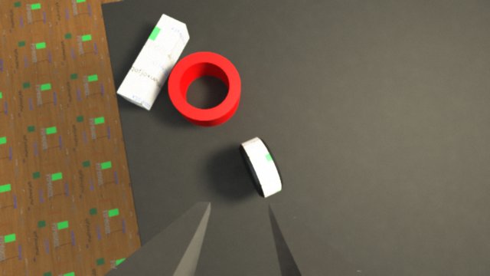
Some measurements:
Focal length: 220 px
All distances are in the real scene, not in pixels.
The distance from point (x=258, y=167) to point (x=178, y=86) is 0.172 m.
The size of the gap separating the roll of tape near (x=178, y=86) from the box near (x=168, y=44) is 0.023 m.
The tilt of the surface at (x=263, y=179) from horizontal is 21 deg.
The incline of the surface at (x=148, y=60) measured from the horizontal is 0 deg.
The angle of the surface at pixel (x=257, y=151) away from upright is 59 deg.
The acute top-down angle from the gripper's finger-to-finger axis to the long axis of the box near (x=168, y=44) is 66 deg.
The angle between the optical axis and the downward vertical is 9 deg.
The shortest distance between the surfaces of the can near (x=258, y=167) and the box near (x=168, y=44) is 0.164 m.
